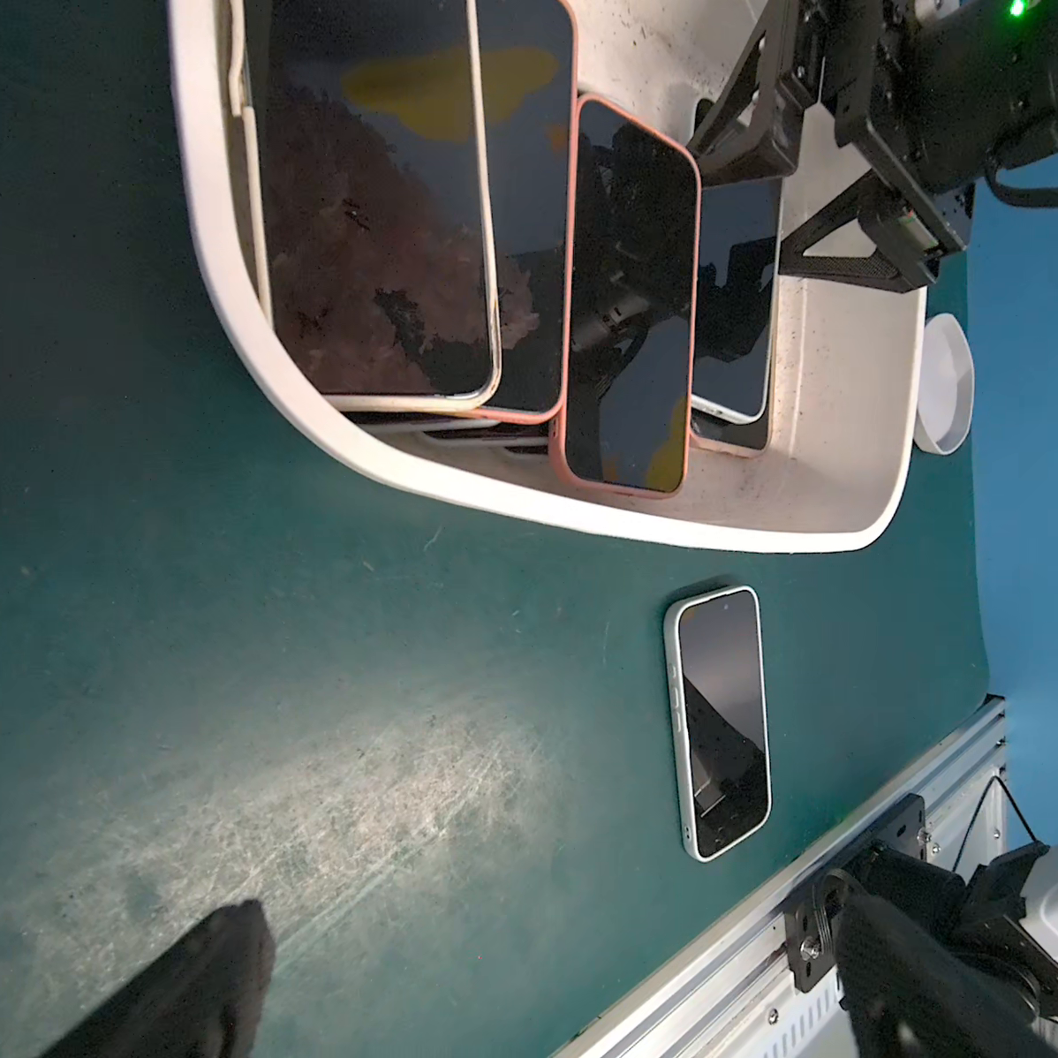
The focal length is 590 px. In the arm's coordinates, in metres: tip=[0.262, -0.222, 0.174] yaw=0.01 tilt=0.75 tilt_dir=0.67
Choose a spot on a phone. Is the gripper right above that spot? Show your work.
Phone: at (711, 631)
Where the gripper would land: (304, 703)
Gap right in the image ≈ 0.224 m
Gap up in the image ≈ 0.009 m
Image right, in the arm's axes = (cos(yaw), sin(yaw)) = (cos(0.01), sin(0.01)) = (1.000, 0.010)
Image up, in the arm's axes = (-sin(yaw), cos(yaw)) = (-0.010, 1.000)
Move = gap right * image right + gap up * image up = 0.224 * (1.000, 0.010) + 0.009 * (-0.010, 1.000) = (0.224, 0.011) m
Goal = tip + move = (0.262, -0.222) + (0.224, 0.011) = (0.486, -0.211) m
Length of the move = sqrt(0.224^2 + 0.011^2) = 0.224 m
Lined up (within 0.02 m)? 0.224 >= 0.02, so no
